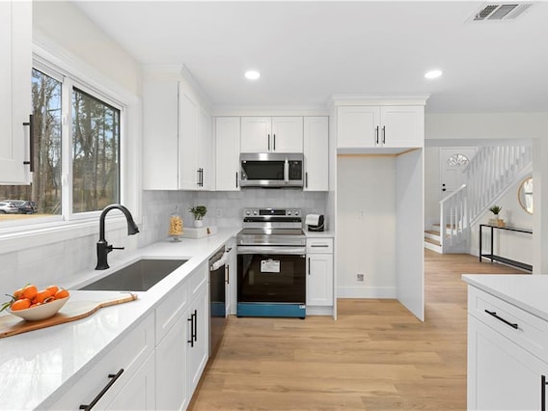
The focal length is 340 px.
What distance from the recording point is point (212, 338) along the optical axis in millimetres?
2599

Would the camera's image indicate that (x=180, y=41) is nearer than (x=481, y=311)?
No

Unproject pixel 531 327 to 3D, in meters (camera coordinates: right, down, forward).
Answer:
(0.96, 0.46, 1.27)

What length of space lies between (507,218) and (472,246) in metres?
1.10

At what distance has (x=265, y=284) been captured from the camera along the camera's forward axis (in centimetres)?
363

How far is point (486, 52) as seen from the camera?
8.29 feet

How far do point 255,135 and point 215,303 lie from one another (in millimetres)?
2129

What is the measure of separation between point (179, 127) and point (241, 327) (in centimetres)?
202

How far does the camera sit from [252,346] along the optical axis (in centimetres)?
295

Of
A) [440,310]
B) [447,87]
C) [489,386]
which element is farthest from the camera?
[440,310]

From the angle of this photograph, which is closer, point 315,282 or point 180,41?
point 180,41

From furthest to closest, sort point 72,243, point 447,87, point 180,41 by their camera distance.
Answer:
point 447,87 → point 180,41 → point 72,243

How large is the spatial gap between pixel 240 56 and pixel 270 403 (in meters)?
2.47

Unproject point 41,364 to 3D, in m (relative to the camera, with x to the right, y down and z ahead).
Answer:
(-0.60, 0.41, 0.86)

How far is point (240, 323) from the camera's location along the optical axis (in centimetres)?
348

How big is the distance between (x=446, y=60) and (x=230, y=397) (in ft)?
9.68

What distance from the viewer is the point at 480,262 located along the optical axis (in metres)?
6.74

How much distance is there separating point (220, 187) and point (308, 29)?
2.29 metres

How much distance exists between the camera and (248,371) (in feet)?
8.30

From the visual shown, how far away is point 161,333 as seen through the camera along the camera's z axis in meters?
1.52

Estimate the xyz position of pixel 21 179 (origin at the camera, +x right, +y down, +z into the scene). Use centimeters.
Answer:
(-78, -8, 102)

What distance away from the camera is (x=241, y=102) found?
12.7 ft

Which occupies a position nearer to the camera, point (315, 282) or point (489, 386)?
point (489, 386)
